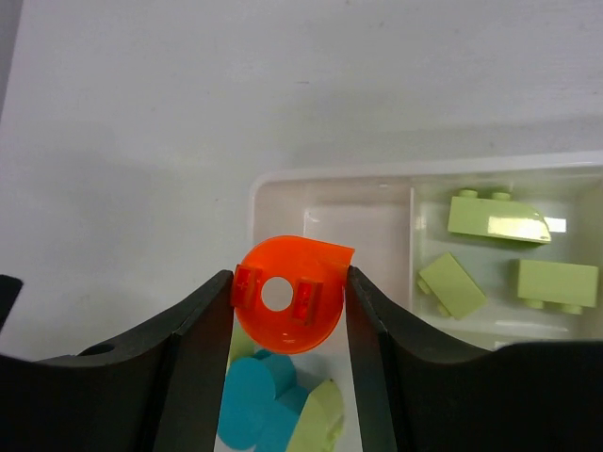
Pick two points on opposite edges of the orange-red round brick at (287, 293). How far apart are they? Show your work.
Actual size ≈ 4.6 cm
Opposite edges: (276, 352), (299, 237)
Size in pixels = √((299 − 276)² + (352 − 237)²) = 117 px
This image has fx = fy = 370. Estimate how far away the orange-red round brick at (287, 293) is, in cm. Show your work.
Distance = focal length × actual size ÷ size in pixels = 370 × 4.6 ÷ 117 = 14.5 cm
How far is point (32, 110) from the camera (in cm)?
41.3
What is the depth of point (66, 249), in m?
0.371
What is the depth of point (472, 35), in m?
0.233
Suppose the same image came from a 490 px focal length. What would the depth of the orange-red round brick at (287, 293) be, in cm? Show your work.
Distance = focal length × actual size ÷ size in pixels = 490 × 4.6 ÷ 117 = 19.3 cm
